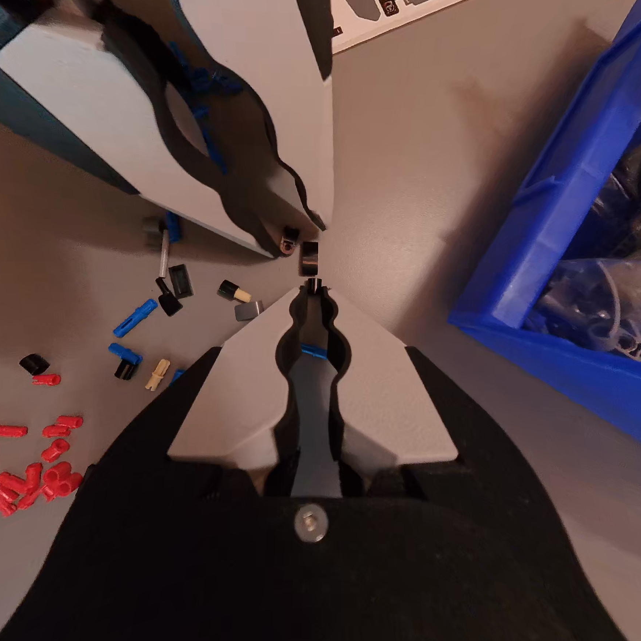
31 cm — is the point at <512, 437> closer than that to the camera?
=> yep
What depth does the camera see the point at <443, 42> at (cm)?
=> approximately 15.9 cm
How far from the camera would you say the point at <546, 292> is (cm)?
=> approximately 12.0 cm
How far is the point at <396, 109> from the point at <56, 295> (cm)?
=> approximately 19.9 cm
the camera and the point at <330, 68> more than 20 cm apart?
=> nope
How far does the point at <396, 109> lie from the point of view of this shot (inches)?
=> approximately 6.2 in
